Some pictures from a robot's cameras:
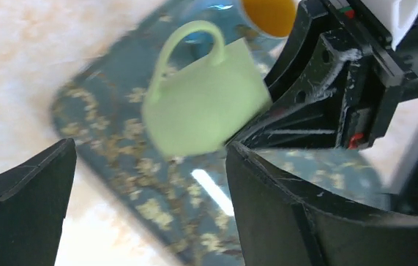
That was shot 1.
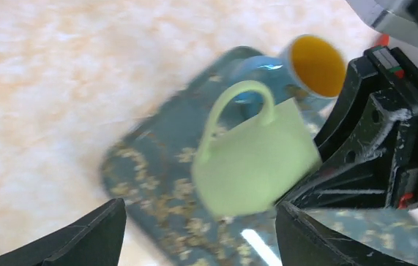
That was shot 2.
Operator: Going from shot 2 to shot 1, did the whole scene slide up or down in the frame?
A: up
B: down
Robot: A
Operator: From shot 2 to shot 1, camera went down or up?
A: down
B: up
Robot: A
